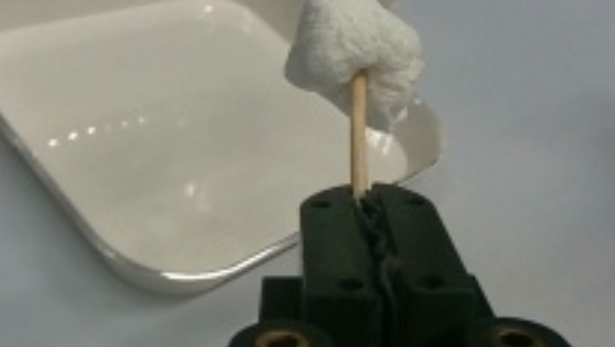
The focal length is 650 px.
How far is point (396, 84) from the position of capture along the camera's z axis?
106mm

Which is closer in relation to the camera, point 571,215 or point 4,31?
point 4,31

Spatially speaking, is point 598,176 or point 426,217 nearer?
point 426,217

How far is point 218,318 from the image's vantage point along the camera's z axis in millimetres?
190

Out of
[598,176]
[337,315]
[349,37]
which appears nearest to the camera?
[337,315]

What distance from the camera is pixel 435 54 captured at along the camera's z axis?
0.340 metres

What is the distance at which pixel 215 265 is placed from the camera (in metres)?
0.203

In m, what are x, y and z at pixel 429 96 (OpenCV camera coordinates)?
(0.058, -0.036, 0.311)

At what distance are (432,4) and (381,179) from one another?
165 mm

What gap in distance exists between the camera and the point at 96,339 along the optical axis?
0.174 m

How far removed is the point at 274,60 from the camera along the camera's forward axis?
0.954 feet

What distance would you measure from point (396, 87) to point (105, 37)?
19.2cm

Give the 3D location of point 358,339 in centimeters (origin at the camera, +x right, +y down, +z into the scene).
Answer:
(0.6, 2.0, 7.7)

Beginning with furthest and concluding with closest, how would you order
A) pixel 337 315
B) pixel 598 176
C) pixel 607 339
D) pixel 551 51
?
pixel 551 51 → pixel 598 176 → pixel 607 339 → pixel 337 315

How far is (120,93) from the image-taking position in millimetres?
247

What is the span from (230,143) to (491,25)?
0.685 ft

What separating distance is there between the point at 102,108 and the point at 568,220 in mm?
196

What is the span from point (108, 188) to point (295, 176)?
0.068 meters

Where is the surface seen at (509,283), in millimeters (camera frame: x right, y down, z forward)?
(75, 41, 238)

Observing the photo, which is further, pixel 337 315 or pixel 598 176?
pixel 598 176

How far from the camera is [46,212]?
0.655ft

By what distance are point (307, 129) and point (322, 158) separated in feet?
0.056

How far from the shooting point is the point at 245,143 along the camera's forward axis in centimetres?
24.6
